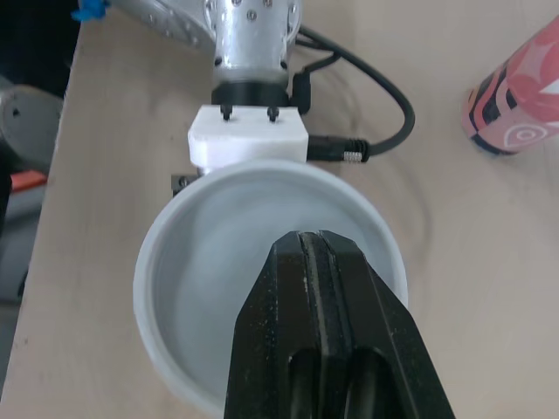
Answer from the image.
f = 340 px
[request] Given the white lid at (218, 261) and pixel (72, 340), return the one farther from the camera.
[reply] Pixel (72, 340)
[request] How far do you reckon the white lid at (218, 261) is from pixel (92, 107)? In inches, please.
[reply] 7.4 inches
[request] What is the depth value of pixel (245, 246)? In inches, please.
[reply] 4.3 inches
[request] please estimate depth for pixel (512, 208)
In inches, please.
[reply] 10.8 inches
[request] Compute the depth of pixel (208, 284) in camera coordinates. In inches, please.
[reply] 4.0 inches
[request] From where this photo was taken, how far away is pixel (161, 257)? In inches, please.
[reply] 3.6 inches
[request] Distance of pixel (293, 139) from the lens? In inches, please.
[reply] 5.7 inches
